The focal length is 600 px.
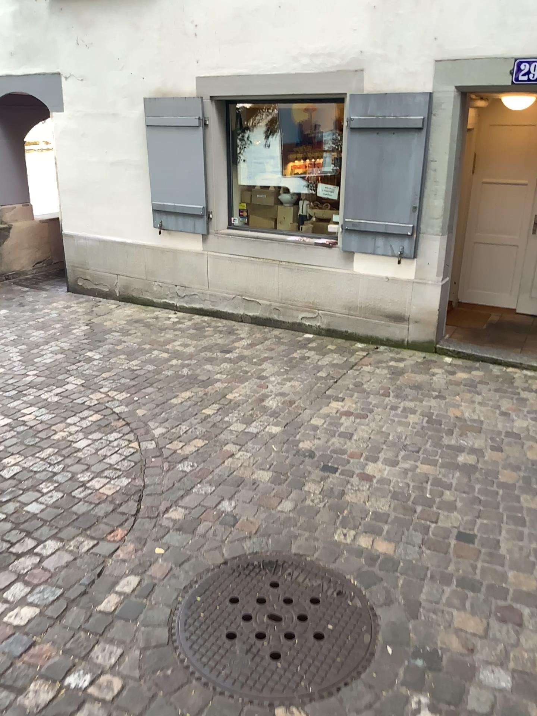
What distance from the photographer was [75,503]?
9.45ft

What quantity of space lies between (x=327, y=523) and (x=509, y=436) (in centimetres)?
139

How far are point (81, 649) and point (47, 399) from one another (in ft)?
7.93

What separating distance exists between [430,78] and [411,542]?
335 cm

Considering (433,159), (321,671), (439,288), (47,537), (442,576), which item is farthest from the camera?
(439,288)

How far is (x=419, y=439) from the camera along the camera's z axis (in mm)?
3438

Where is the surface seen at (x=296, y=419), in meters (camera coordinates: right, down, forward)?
(0.18, 0.43, 3.72)

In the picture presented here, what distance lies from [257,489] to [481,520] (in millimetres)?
1047

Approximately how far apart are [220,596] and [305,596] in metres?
0.32

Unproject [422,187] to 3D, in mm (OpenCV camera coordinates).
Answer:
(1188, -1248, 4582)

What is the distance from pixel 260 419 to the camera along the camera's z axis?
3.74 metres

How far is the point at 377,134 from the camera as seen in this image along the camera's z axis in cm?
461

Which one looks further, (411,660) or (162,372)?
(162,372)

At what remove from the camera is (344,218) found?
4.98 meters

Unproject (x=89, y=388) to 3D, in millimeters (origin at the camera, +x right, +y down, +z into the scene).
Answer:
(-1285, 279, 4316)

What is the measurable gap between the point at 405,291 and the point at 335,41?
2.04 meters

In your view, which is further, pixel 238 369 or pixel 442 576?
pixel 238 369

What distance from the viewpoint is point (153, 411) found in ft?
12.9

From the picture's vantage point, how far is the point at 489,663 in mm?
1934

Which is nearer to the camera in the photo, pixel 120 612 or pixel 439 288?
pixel 120 612

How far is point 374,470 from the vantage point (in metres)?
3.11

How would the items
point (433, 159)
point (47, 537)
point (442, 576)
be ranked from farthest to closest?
point (433, 159)
point (47, 537)
point (442, 576)

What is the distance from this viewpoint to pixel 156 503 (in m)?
2.86
